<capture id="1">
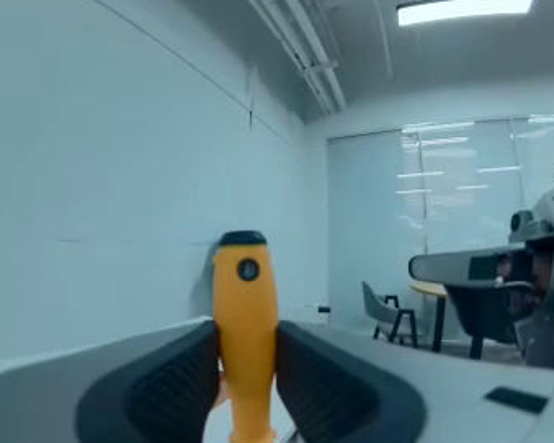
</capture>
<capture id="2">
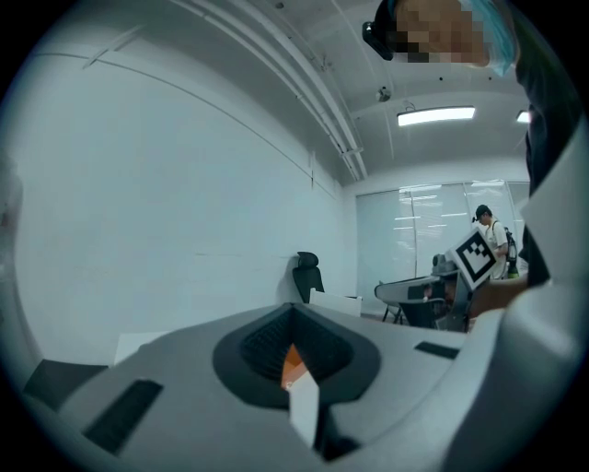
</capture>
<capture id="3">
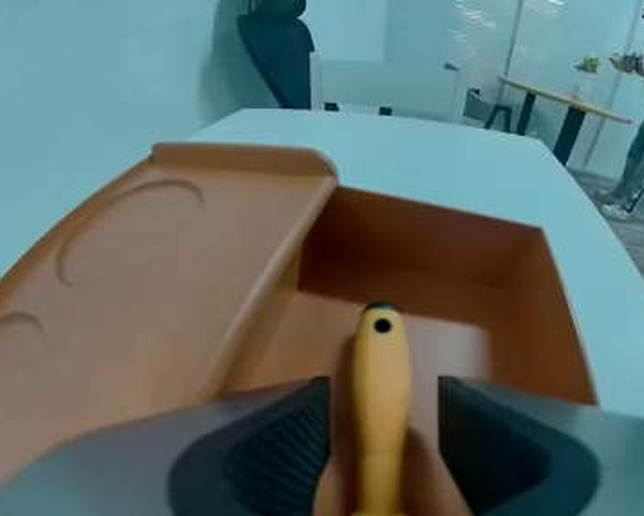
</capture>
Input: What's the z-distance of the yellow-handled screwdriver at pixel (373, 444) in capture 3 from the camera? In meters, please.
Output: 0.09m.
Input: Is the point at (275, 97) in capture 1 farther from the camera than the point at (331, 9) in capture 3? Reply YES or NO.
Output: YES.
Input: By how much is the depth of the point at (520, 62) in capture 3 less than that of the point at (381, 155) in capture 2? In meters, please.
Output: 0.92m.
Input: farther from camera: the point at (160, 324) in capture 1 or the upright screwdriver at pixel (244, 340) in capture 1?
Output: The point at (160, 324) in capture 1.
